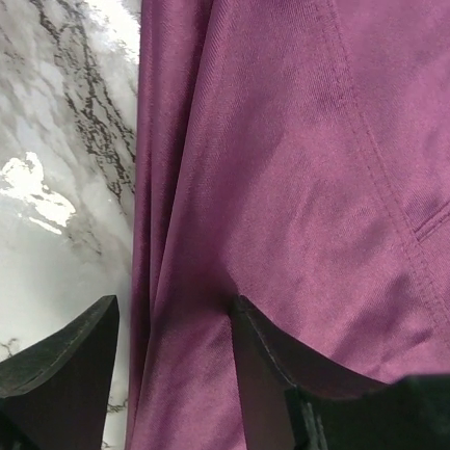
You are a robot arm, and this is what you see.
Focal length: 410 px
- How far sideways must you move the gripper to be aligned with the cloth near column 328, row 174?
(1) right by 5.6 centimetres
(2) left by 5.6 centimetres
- 1
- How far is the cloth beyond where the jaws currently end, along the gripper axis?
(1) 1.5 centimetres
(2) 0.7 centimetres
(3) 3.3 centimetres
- 3
